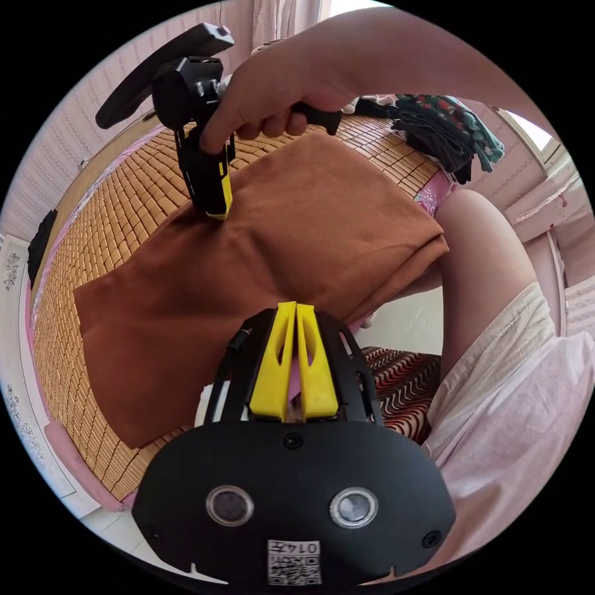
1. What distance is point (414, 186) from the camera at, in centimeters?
It's 27.8 cm away.
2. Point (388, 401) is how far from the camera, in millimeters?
Looks like 284 mm.
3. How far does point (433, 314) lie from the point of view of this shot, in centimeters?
I'd estimate 83.7 cm.
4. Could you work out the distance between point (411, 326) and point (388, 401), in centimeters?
I get 69.5 cm.
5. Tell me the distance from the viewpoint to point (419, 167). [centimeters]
Maybe 29.6 cm.
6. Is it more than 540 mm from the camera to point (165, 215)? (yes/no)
no
